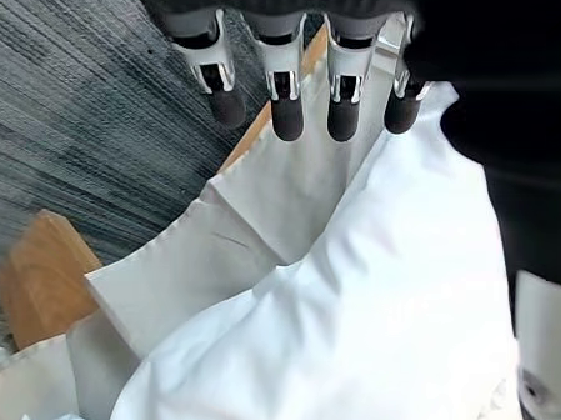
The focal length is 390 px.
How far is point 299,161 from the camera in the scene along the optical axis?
44.0 cm

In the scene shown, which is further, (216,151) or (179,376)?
(216,151)

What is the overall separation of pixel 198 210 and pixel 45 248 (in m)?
0.32

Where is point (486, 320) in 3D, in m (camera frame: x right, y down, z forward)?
(0.168, 0.090, 0.309)

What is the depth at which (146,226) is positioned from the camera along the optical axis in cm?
82.5

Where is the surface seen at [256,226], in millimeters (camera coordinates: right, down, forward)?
(-25, 19, 442)

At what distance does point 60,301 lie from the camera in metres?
0.58

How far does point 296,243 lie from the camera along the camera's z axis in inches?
16.28

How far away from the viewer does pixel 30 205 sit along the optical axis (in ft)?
2.20

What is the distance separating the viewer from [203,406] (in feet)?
1.02

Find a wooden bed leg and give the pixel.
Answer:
(41, 275)

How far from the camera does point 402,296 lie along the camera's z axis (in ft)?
0.91

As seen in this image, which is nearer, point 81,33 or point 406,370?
point 406,370

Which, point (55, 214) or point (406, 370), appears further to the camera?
point (55, 214)

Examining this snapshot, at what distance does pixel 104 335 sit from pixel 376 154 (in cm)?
38.9

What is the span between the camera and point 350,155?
40.7cm

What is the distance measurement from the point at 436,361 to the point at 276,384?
0.13 metres

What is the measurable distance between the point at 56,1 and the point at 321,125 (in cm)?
41.6
